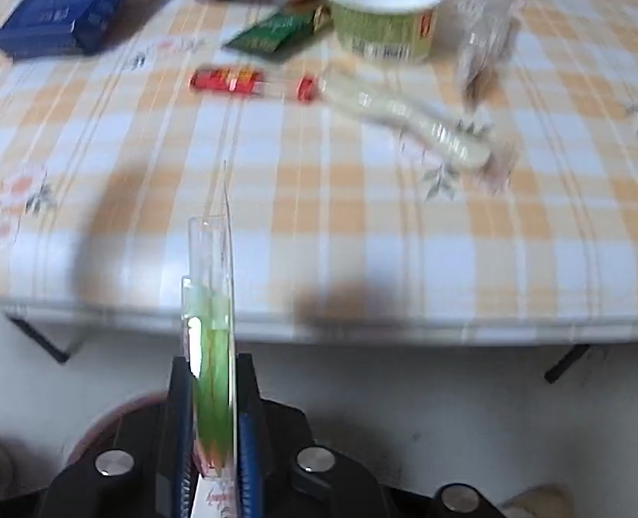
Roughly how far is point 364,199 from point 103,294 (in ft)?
0.50

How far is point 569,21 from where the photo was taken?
356mm

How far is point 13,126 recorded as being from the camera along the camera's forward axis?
0.31 metres

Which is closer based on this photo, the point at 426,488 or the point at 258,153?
the point at 258,153

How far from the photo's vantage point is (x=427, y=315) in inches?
9.02

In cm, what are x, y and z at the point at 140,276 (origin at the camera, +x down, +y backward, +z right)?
(1.0, -23.8, -9.5)

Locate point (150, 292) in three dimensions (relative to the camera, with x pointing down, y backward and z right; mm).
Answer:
(18, -237, -88)

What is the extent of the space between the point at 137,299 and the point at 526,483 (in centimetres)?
64.1

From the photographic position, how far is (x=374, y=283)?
0.763 feet

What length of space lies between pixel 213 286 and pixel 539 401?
27.77 inches

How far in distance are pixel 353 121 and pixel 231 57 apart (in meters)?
0.12

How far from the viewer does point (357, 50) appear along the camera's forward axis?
30.7 centimetres

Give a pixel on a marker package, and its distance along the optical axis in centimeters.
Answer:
(210, 333), 11.5 centimeters

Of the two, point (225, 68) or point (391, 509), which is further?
point (225, 68)

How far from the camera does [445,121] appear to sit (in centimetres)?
26.5

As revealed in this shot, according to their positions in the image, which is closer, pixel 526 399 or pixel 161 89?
pixel 161 89

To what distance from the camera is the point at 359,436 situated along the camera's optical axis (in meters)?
0.66

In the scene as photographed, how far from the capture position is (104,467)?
0.232ft
